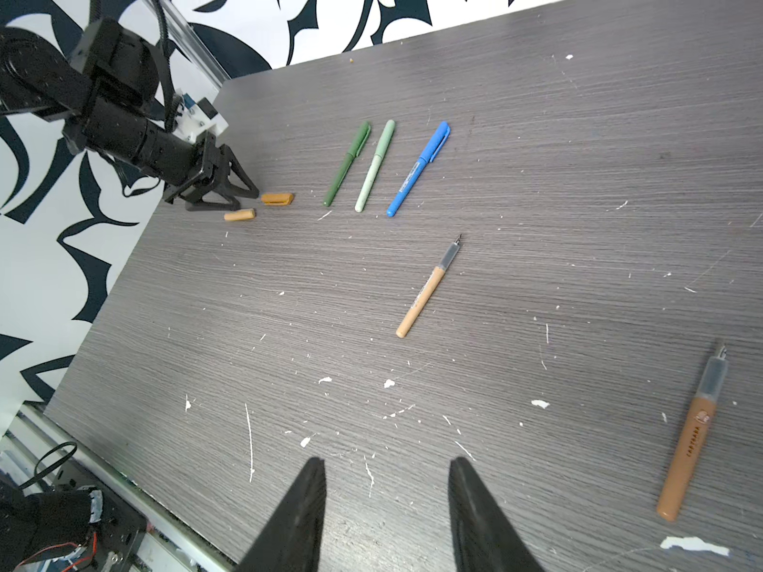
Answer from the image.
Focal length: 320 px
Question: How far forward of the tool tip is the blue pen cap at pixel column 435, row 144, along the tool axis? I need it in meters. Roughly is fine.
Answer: Approximately 0.38m.

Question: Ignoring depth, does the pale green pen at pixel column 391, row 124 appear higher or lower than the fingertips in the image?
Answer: Higher.

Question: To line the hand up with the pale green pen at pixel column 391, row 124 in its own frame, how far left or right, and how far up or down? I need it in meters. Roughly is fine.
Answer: Right by 0.01m, up by 0.08m.

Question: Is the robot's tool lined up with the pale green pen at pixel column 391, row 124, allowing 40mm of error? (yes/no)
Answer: No.

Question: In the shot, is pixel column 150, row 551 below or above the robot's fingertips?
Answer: Below.

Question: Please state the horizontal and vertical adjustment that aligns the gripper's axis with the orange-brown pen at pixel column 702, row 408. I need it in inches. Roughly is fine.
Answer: Right by 9in, down by 3in.

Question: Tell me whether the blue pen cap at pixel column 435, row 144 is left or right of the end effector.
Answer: Right.

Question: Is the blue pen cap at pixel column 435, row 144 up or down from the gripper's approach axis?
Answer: Up.

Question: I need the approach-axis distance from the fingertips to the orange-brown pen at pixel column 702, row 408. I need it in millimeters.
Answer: Approximately 98mm.

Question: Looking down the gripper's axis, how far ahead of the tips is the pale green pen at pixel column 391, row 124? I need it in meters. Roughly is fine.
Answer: Approximately 0.44m.

